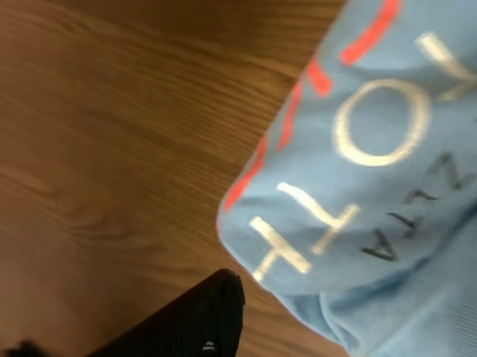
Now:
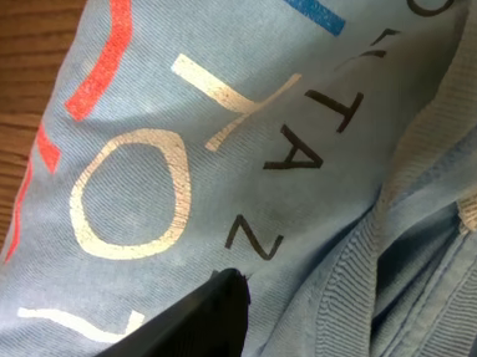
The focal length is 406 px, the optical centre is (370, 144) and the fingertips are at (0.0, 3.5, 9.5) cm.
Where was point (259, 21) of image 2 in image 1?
out of view
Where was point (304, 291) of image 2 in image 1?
[473, 223]
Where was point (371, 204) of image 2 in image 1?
out of view
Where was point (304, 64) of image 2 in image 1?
out of view
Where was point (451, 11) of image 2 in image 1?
out of view
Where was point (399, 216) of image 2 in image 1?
out of view
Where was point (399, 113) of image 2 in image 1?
out of view
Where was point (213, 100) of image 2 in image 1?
[445, 67]
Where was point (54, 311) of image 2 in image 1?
[299, 191]
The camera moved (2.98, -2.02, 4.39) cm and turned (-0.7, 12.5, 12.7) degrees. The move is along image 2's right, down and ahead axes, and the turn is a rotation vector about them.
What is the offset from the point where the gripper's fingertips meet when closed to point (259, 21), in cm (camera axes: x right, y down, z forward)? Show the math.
Same point in image 1: out of view, so can't triangulate
Depth ≈ 11.2 cm
Right of the camera = (x - centre x) × depth / focal length = (259 - 370) × 11.2 / 406 = -3.1 cm
Down from the camera = (y - centre y) × depth / focal length = (21 - 144) × 11.2 / 406 = -3.4 cm
From the fingertips = (right, down, depth) - fingertips = (-3.1, -3.4, 11.2) - (0.0, 3.5, 9.5) = (-3.1, -6.9, 1.7) cm
Between the fingers? no
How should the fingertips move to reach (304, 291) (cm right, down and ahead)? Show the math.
Same point in image 1: (473, 223)
Lens distortion: small
Without the rotation = (473, 223) rotated by (0.7, -12.5, -12.7) degrees = (396, 201)
Parallax in x = 396 - 304 = 92 px
Pixels from centre = 396 - 370 = 26 px
Depth = (focal length × move right - pixels from centre × move ahead) / parallax = (406 × 2.98 - 26 × 4.39) / 92 = (1209.88 - 114.14) / 92 = 1095.74 / 92 = 11.9 cm
Right of the camera = (x - centre x) × depth / focal length = (304 - 370) × 11.9 / 406 = -1.9 cm
Down from the camera = (y - centre y) × depth / focal length = (291 - 144) × 11.9 / 406 = 4.3 cm
From the fingertips = (right, down, depth) - fingertips = (-1.9, 4.3, 11.9) - (0.0, 3.5, 9.5) = (-1.9, 0.8, 2.4) cm
Between the fingers? no
